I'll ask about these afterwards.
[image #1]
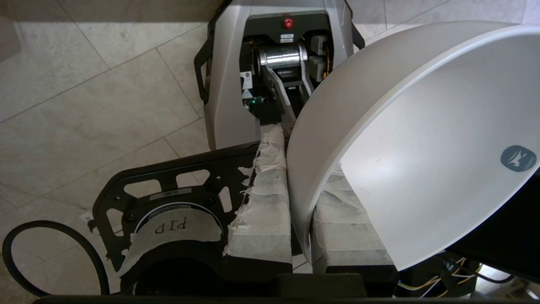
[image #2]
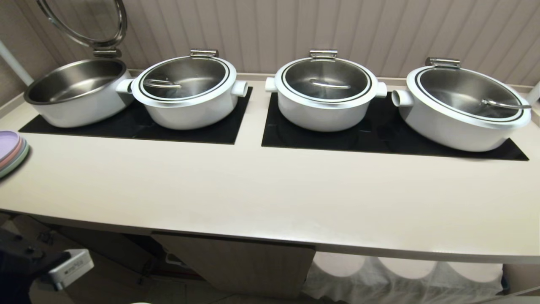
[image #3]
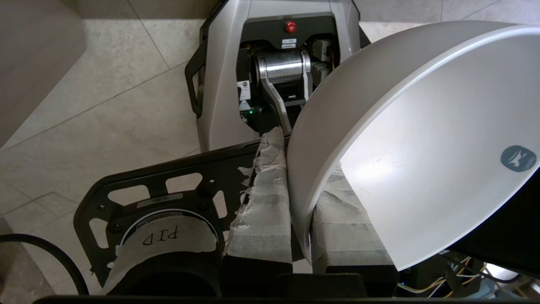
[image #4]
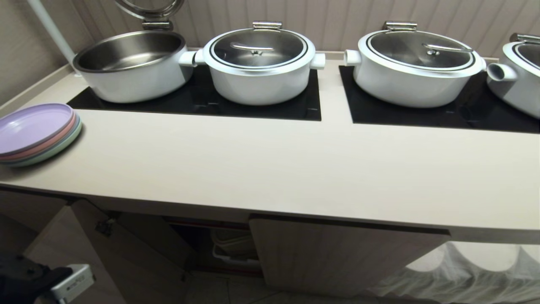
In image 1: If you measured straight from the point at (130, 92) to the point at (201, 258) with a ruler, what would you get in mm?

1018 millimeters

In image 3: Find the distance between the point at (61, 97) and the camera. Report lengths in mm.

881 millimeters

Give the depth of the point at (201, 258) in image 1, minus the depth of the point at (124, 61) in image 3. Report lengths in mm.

-672 millimeters

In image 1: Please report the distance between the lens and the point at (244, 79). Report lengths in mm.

915 millimeters

